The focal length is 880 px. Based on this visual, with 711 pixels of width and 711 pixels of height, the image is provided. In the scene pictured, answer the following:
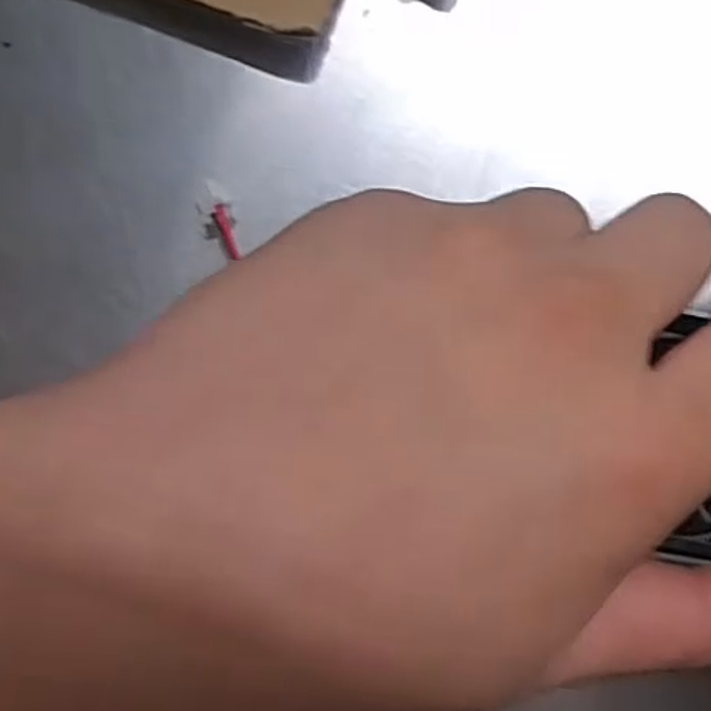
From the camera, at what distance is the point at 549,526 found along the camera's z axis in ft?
0.433

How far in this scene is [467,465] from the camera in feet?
0.423

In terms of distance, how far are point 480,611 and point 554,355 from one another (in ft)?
0.125

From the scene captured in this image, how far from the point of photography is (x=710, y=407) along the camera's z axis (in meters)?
0.142

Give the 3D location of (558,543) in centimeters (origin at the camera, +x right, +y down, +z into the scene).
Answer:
(3.1, 2.8, 13.3)

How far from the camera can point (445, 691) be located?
0.470ft

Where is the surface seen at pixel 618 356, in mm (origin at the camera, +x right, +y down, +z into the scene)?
(42, 1, 137)

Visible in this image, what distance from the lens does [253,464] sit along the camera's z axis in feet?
0.447

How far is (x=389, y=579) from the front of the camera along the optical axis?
5.13 inches

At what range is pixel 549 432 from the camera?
131 mm

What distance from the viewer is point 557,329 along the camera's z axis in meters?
0.134

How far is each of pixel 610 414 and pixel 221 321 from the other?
2.44 inches

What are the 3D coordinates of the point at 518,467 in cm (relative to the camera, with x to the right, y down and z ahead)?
(2.4, 1.6, 13.0)

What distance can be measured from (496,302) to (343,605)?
0.049 metres

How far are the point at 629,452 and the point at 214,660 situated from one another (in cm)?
6.8

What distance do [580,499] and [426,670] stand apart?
0.034 m

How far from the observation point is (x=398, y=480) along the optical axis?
0.131m
